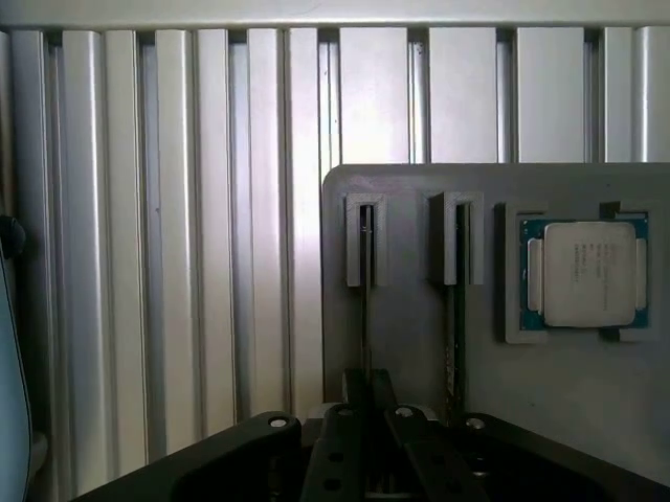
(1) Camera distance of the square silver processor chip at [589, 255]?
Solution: approximately 16.4 cm
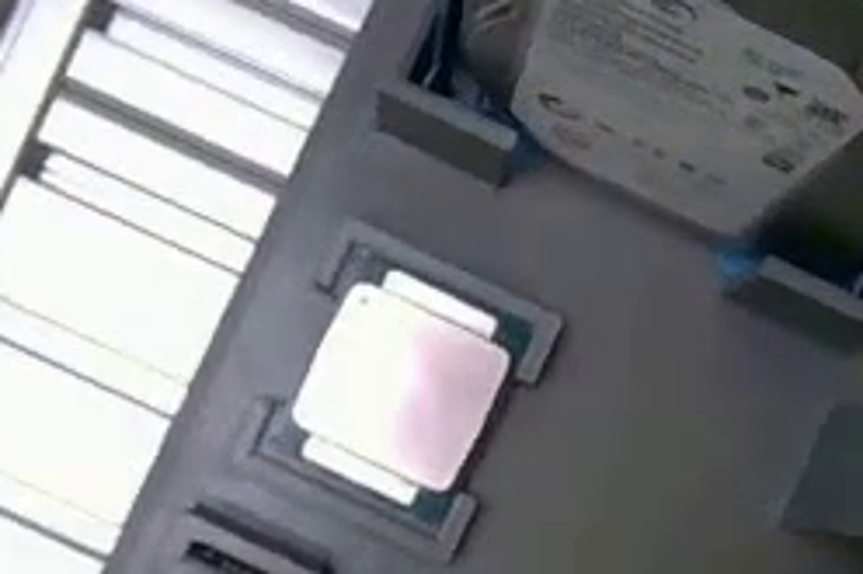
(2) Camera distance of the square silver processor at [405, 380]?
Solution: approximately 32.0 cm
